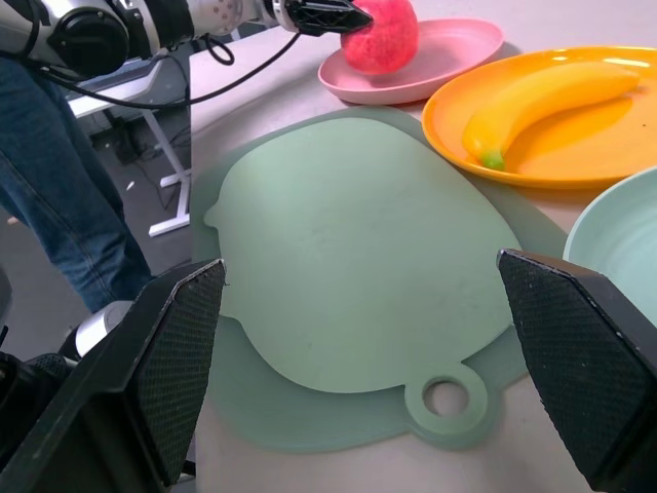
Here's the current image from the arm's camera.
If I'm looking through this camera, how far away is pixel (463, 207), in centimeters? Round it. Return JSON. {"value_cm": 25}
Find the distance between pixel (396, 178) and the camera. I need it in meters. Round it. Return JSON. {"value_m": 0.29}
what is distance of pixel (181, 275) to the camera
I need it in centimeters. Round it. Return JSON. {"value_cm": 8}
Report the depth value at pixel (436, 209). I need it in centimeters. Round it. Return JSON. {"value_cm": 26}
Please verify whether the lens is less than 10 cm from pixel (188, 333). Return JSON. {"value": true}
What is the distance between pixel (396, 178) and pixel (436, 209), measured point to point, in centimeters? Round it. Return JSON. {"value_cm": 5}
